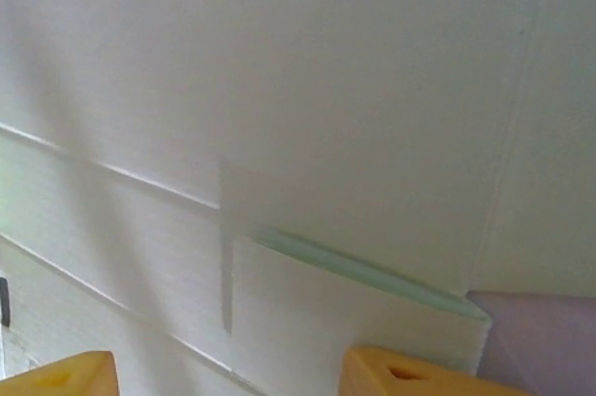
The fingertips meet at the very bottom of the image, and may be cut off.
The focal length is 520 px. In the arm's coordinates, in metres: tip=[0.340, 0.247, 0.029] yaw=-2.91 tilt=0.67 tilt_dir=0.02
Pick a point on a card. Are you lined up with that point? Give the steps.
Card: pixel (268, 36)
Spot straight below the gripper: (282, 332)
Gap right in the picture: about -0.003 m
Gap up in the picture: about 0.057 m
Picture right, in the arm's axes = (cos(yaw), sin(yaw)) = (cos(-2.91), sin(-2.91)) = (-0.973, -0.230)
Picture up, in the arm's axes = (-sin(yaw), cos(yaw)) = (0.230, -0.973)
Move = gap right * picture right + gap up * picture up = -0.003 * (-0.973, -0.230) + 0.057 * (0.230, -0.973) = (0.016, -0.055) m
Goal = tip + move = (0.340, 0.247) + (0.016, -0.055) = (0.356, 0.192) m
Distance to move = sqrt(0.016^2 + (-0.055)^2) = 0.057 m
Lined up (within 0.02 m)? 0.057 >= 0.02, so no
